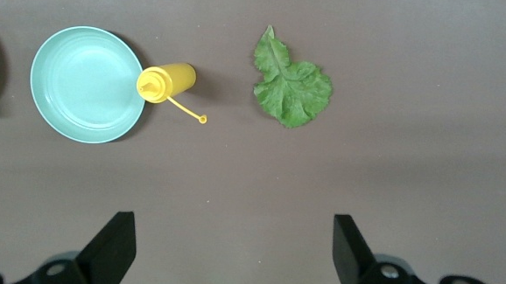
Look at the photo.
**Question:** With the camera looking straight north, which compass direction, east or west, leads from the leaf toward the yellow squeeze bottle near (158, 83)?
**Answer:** west

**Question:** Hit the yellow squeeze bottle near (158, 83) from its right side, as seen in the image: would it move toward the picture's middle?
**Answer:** no

